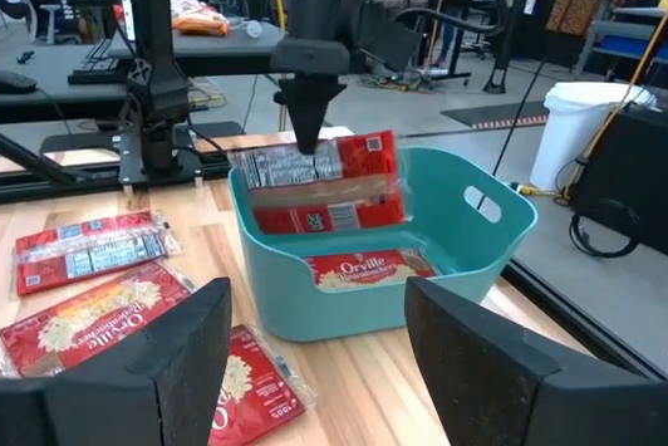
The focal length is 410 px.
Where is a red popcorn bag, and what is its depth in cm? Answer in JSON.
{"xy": [319, 182], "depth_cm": 42.5}
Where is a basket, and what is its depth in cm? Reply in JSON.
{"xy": [388, 308], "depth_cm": 37.2}
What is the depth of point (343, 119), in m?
3.313
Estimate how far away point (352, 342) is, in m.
0.390
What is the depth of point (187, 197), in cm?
61.7
